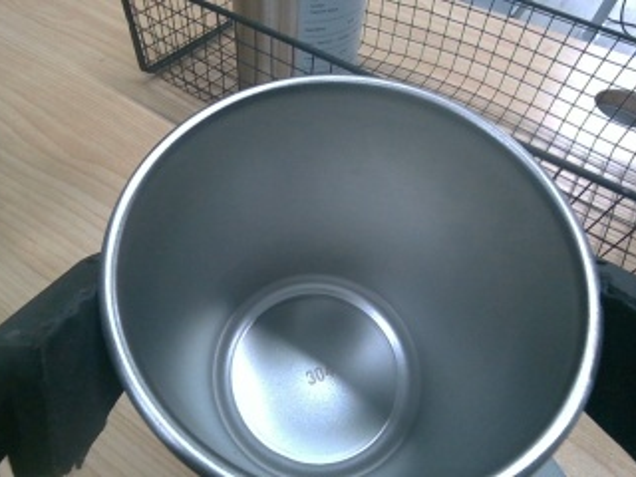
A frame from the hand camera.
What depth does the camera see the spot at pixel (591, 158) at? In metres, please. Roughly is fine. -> Approximately 0.31 m
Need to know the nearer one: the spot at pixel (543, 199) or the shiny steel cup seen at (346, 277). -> The spot at pixel (543, 199)
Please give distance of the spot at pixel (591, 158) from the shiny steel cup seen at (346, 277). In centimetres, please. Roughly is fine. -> Approximately 27 cm
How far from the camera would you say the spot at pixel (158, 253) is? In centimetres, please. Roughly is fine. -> Approximately 8 cm
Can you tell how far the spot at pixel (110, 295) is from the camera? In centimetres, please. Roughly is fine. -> Approximately 7 cm
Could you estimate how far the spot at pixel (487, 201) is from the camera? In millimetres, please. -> Approximately 90 mm
